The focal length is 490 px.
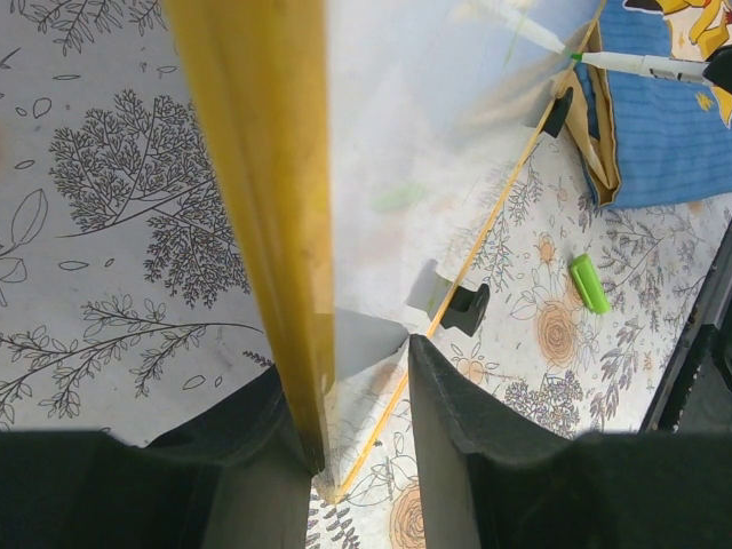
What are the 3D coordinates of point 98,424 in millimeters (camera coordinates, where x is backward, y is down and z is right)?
(-166, 51, -90)

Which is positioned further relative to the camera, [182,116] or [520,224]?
[520,224]

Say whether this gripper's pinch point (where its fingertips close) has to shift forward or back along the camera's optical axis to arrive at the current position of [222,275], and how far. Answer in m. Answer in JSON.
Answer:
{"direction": "forward", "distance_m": 0.048}

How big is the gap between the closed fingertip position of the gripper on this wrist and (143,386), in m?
0.086

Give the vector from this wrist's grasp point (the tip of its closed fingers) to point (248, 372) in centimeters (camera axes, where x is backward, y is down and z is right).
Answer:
(-4.8, 1.9, -4.7)

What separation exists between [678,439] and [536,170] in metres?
0.314

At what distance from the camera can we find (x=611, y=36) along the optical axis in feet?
1.214

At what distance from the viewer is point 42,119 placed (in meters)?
0.172

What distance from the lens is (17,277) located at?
0.160 meters

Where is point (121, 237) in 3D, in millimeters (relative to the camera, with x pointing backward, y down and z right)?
(-179, -13, -89)

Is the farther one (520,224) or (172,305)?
(520,224)

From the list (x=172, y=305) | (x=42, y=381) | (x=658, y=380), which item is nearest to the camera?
(x=42, y=381)

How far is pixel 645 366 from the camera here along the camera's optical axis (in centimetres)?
36.0

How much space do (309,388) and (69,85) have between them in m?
0.158

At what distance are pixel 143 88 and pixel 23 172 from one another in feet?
0.178

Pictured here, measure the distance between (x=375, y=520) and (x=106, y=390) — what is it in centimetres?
12.6

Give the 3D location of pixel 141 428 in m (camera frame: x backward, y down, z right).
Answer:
(-0.172, 0.054, -0.079)

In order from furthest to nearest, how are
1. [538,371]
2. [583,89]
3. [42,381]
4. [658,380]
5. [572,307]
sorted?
[658,380] → [583,89] → [572,307] → [538,371] → [42,381]

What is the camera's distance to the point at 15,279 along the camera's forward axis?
0.524ft

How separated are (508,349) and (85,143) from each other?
22.9 cm

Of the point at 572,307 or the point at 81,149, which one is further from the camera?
the point at 572,307

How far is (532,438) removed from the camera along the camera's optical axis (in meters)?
0.071

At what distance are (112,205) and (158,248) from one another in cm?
2.2

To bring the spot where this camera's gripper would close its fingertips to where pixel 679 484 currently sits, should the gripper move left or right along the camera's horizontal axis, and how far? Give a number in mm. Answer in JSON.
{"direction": "right", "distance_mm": 20}

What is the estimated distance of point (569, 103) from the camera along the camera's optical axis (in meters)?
0.318

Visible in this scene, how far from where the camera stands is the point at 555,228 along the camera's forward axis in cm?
32.5

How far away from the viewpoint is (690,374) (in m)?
0.395
